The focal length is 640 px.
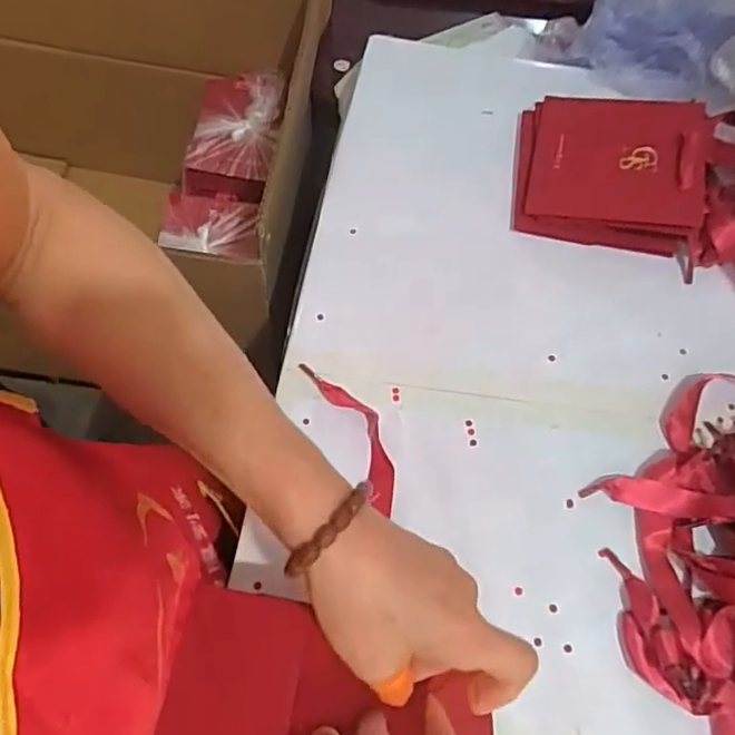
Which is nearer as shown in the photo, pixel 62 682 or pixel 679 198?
pixel 62 682

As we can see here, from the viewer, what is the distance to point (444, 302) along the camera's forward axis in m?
0.530

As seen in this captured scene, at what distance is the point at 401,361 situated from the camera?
1.628 ft

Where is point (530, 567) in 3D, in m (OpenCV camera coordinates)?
(0.111, 0.136, 0.437)

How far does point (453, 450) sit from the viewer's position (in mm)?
472

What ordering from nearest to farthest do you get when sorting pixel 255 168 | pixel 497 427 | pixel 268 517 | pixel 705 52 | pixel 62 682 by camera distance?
pixel 62 682
pixel 268 517
pixel 497 427
pixel 705 52
pixel 255 168

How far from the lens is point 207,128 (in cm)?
80.3

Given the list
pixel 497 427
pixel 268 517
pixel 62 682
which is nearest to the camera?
pixel 62 682

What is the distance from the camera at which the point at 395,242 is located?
0.550 m

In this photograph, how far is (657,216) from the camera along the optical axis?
0.527 meters

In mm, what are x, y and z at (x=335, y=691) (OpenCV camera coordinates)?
(-16, 167, 332)

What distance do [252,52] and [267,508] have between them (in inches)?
29.50

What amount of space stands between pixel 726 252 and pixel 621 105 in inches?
6.64

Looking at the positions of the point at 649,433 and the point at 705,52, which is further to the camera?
the point at 705,52

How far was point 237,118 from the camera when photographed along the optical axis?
0.812 meters

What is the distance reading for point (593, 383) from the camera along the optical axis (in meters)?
0.502

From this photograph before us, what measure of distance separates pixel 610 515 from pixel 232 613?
0.267 m

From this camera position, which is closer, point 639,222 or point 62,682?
point 62,682

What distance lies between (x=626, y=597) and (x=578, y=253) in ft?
0.924

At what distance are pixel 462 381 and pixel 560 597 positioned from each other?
167mm

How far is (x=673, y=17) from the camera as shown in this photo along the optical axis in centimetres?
61.1

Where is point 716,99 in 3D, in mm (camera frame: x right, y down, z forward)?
(320, -245, 589)

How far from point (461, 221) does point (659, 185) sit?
168 millimetres
